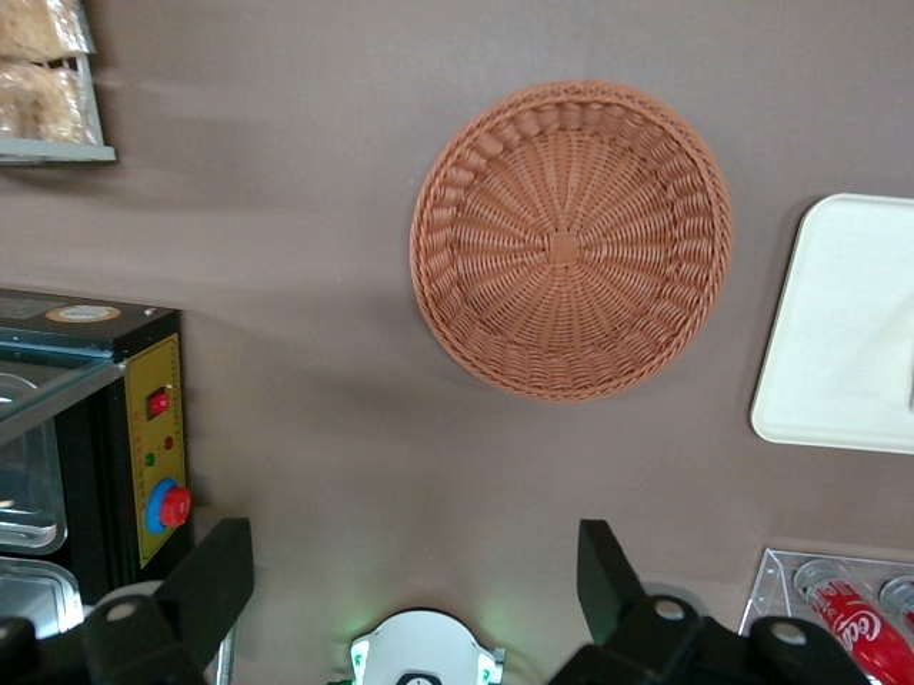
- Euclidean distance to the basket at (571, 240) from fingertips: 43.1 centimetres
